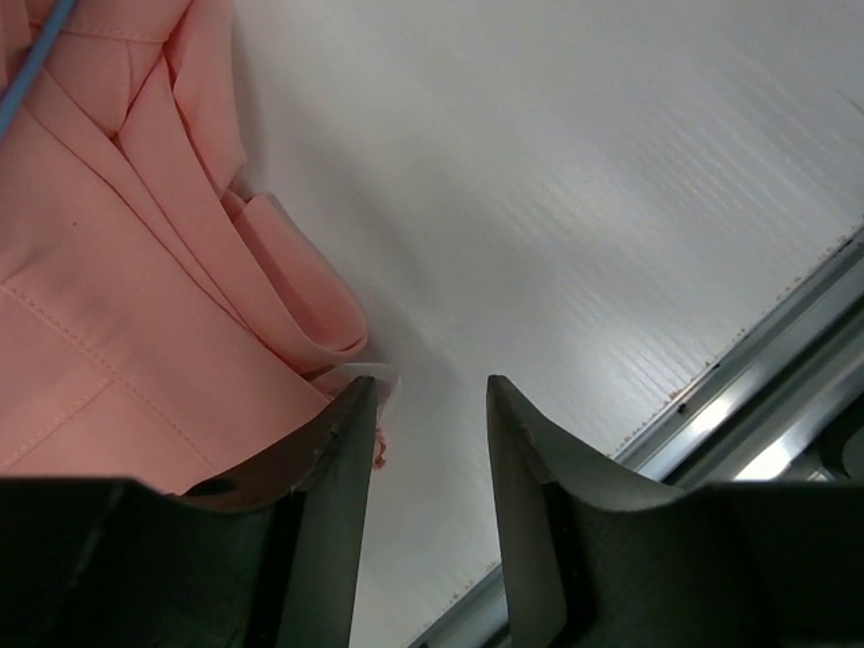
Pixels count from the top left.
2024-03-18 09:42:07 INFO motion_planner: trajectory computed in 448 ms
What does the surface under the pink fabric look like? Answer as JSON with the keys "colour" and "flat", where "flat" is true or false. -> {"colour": "white", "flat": true}
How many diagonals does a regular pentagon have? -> A regular pentagon has five diagonals.
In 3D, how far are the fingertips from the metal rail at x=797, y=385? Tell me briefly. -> The Euclidean distance from the gripper fingertips to the metal rail at x=797, y=385 is 13.3 centimeters.
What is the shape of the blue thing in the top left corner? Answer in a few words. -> Long, thin and straight
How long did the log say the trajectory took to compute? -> The trajectory took 448 ms to compute.
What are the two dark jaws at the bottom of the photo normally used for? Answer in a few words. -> Gripping and holding objects
